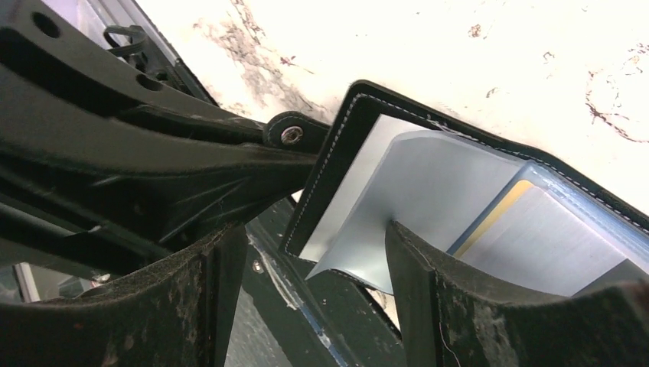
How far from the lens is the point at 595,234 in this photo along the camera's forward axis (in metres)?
0.110

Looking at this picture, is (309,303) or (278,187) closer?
(278,187)

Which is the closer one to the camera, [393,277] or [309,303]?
[393,277]

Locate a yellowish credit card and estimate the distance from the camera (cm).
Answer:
(494, 214), 13.2 cm

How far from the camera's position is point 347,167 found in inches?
5.15

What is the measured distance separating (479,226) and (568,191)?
0.034m

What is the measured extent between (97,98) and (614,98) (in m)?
0.174

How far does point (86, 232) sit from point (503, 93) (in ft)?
0.532

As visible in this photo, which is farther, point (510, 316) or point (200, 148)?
point (200, 148)

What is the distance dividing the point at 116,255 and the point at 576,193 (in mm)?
176

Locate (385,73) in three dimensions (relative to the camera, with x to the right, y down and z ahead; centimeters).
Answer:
(2.9, -5.6, 16.5)

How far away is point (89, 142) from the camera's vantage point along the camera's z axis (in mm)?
95

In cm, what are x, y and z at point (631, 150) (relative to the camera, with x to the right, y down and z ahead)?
(10.1, -1.2, 10.9)

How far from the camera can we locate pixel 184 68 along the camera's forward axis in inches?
12.04

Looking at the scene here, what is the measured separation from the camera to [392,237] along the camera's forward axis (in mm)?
135

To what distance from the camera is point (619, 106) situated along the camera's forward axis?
10.9 cm

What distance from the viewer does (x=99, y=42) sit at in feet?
1.454

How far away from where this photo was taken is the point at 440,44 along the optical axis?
0.143 meters
